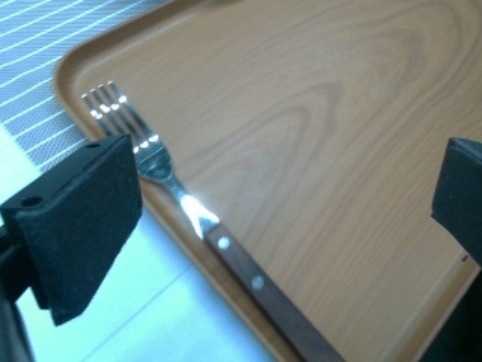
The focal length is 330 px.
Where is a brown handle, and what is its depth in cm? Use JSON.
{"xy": [306, 340], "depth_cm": 16.3}
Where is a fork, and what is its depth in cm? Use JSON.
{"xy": [113, 112], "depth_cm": 20.2}
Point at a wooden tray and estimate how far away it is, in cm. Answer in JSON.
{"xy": [306, 97], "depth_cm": 22.7}
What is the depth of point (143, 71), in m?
0.22
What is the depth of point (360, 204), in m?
0.20
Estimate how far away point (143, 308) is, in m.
0.17
